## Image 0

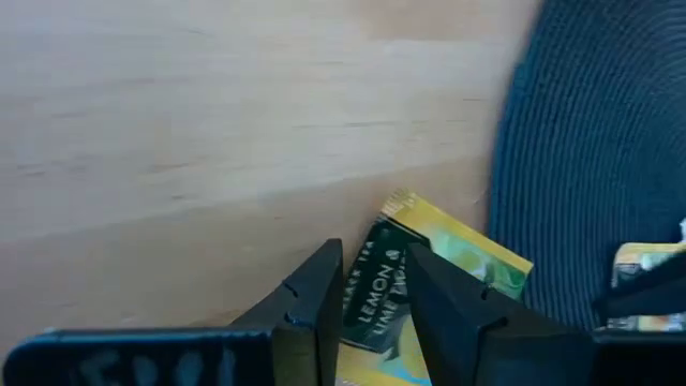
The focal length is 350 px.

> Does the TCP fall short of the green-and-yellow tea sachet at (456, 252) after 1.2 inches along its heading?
no
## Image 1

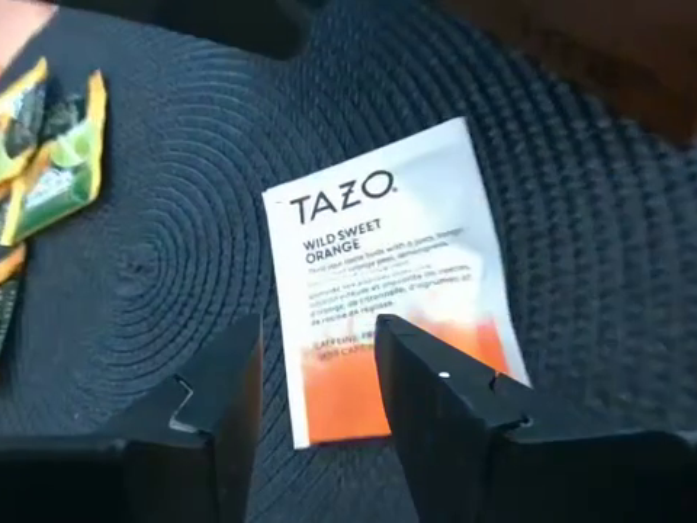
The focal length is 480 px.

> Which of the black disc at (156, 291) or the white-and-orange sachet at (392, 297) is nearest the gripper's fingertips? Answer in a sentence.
It would be the white-and-orange sachet.
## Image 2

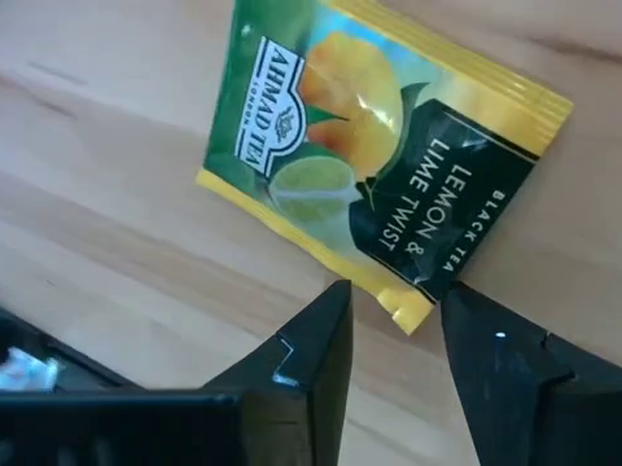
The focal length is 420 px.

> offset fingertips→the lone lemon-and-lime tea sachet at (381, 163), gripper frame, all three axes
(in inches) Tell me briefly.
Should be 0.3 inches left, 1.5 inches up and 0.1 inches back.
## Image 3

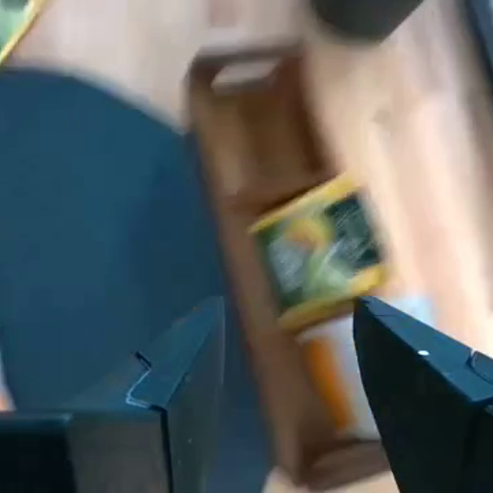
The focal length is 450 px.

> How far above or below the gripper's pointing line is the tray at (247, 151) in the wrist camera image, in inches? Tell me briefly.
0.4 inches up in the tool frame.
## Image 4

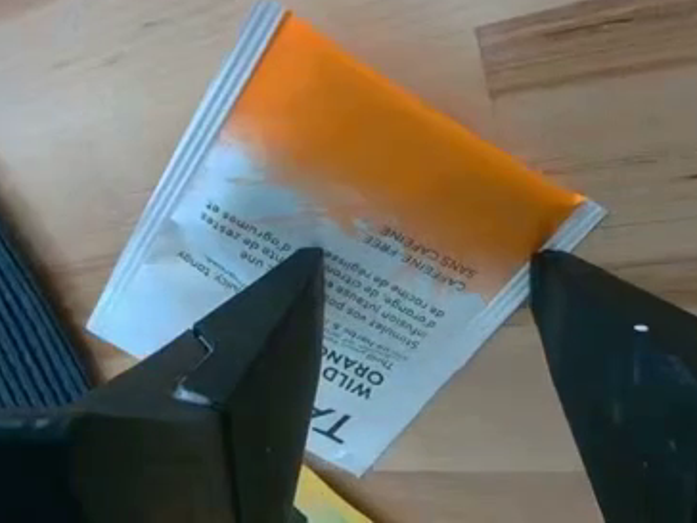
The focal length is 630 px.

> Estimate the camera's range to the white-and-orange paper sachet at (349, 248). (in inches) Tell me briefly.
Around 4.4 inches.
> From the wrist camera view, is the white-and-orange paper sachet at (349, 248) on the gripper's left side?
yes
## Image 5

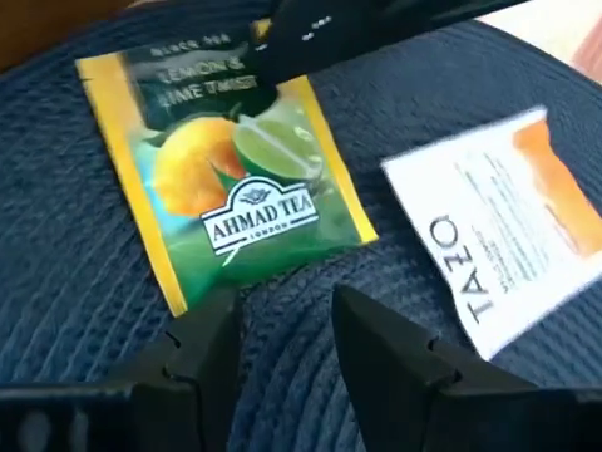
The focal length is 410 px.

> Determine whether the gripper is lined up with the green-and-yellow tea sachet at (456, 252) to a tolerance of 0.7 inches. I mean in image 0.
no
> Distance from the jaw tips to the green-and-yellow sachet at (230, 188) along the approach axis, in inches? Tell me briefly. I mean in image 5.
About 0.5 inches.
